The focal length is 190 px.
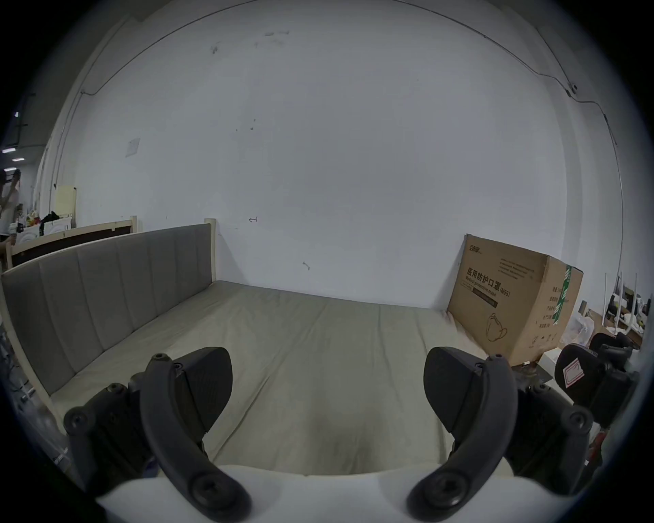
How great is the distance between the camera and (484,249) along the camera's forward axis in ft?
2.625

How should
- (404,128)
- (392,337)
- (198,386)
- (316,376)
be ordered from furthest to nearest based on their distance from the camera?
1. (404,128)
2. (392,337)
3. (316,376)
4. (198,386)

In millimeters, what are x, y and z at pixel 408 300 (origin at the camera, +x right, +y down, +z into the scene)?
(488, 229, 1088)

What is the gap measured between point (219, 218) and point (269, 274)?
0.460m

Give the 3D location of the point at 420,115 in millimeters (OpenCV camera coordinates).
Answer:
(535, -843, 817)

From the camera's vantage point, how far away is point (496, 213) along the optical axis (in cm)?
91.8

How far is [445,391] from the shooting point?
0.214 ft

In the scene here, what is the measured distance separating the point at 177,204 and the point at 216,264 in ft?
1.668

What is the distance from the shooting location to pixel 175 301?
715 mm

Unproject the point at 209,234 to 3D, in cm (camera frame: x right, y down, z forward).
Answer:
(-68.3, -16.3, 99.0)

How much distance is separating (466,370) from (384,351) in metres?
0.676

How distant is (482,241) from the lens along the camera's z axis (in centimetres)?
82.2

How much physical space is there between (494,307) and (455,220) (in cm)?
54.3

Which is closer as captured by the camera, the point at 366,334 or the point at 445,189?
the point at 366,334

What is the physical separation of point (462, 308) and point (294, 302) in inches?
37.34

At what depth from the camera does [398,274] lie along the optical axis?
1052 mm

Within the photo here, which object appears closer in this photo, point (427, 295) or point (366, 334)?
point (366, 334)

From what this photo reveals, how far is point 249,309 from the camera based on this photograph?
2.701ft

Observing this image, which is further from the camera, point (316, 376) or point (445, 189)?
point (445, 189)

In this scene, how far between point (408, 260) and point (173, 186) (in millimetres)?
1586

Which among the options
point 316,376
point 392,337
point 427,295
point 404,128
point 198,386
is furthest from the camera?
point 427,295

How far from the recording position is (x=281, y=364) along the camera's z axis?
53.4cm

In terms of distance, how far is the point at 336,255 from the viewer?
1.045m
